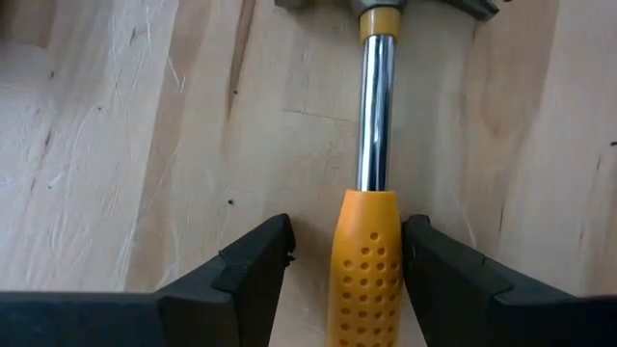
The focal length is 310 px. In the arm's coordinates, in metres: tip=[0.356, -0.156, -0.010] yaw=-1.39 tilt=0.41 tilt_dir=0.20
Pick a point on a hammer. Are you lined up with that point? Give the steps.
Hammer: pixel (371, 231)
Where the gripper would land: (339, 231)
Error right in the picture ≈ 0.007 m
Error up in the picture ≈ 0.002 m
Picture right, in the arm's axes = (cos(yaw), sin(yaw)) = (cos(-1.39), sin(-1.39)) = (0.180, -0.984)
Picture up, in the arm's axes = (-sin(yaw), cos(yaw)) = (0.984, 0.180)
Move = error right × picture right + error up × picture up = 0.007 × (0.180, -0.984) + 0.002 × (0.984, 0.180) = (0.003, -0.007) m
Goal = tip + move = (0.356, -0.156) + (0.003, -0.007) = (0.359, -0.163) m
Length of the move = √(0.003² + (-0.007)²) = 0.008 m
Lined up (within 0.02 m)? 0.008 < 0.02, so yes
